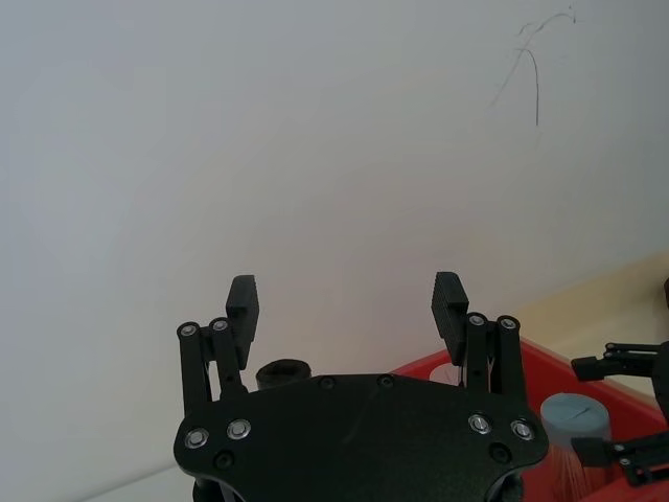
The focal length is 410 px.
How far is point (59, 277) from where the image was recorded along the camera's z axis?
0.426 m

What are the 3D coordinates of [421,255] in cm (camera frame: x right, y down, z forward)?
(12.4, 0.5, 57.8)

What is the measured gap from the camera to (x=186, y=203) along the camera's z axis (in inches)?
17.83

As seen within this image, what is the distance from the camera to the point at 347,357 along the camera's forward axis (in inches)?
22.14

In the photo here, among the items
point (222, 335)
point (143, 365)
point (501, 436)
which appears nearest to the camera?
point (501, 436)

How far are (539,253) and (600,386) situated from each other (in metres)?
0.285

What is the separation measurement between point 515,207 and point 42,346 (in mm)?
629

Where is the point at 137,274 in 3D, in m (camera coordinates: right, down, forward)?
(-0.217, 0.025, 0.454)

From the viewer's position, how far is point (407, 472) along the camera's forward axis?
0.306 ft

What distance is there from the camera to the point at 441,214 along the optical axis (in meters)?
0.575

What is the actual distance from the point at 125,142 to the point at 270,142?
0.149 meters

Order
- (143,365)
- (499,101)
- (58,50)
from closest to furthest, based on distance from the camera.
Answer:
(58,50), (143,365), (499,101)

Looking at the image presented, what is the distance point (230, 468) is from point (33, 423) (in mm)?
472

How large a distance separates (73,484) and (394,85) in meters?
0.597

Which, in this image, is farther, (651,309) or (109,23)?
(651,309)

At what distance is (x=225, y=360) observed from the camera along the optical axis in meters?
0.144

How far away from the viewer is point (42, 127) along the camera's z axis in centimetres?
39.0

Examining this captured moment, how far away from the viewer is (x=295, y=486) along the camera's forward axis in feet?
0.301

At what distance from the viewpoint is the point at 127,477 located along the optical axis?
478 millimetres

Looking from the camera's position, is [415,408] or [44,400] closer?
[415,408]

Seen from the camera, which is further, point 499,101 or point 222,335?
point 499,101

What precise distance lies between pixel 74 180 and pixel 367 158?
0.323m

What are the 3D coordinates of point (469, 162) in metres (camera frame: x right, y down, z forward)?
(0.188, -0.124, 0.567)
